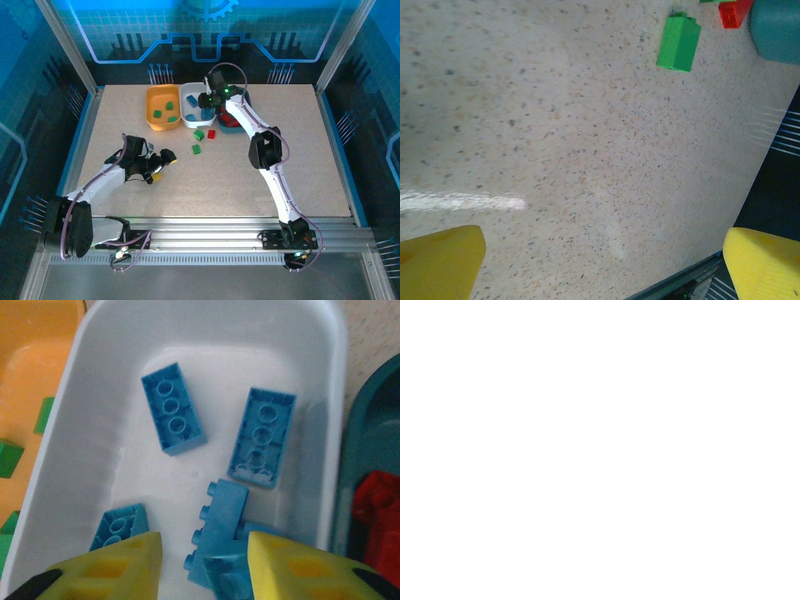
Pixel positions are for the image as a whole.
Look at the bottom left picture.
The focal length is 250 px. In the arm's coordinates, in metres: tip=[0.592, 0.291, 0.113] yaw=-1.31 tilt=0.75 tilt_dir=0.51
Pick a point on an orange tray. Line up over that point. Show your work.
Orange tray: at (32, 350)
Where the gripper would land: (224, 534)
Error right in the picture ≈ -0.202 m
Error up in the picture ≈ 0.181 m
Picture right, in the arm's axes = (cos(yaw), sin(yaw)) = (cos(-1.31), sin(-1.31)) = (0.258, -0.966)
Picture up, in the arm's axes = (-sin(yaw), cos(yaw)) = (0.966, 0.258)
Move = error right * picture right + error up * picture up = -0.202 * (0.258, -0.966) + 0.181 * (0.966, 0.258) = (0.123, 0.242) m
Goal = tip + move = (0.592, 0.291) + (0.123, 0.242) = (0.715, 0.533) m
Length of the move = sqrt(0.123^2 + 0.242^2) = 0.271 m
Lined up before the move (within 0.02 m)? 0.271 >= 0.02, so no
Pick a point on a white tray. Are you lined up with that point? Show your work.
White tray: at (87, 406)
Where the gripper would land: (224, 534)
Error right in the picture ≈ -0.093 m
Error up in the picture ≈ 0.087 m
Picture right, in the arm's axes = (cos(yaw), sin(yaw)) = (cos(-1.31), sin(-1.31)) = (0.258, -0.966)
Picture up, in the arm's axes = (-sin(yaw), cos(yaw)) = (0.966, 0.258)
Move = error right * picture right + error up * picture up = -0.093 * (0.258, -0.966) + 0.087 * (0.966, 0.258) = (0.060, 0.112) m
Goal = tip + move = (0.592, 0.291) + (0.060, 0.112) = (0.652, 0.403) m
Length of the move = sqrt(0.060^2 + 0.112^2) = 0.127 m
Lined up (within 0.02 m)? 0.127 >= 0.02, so no
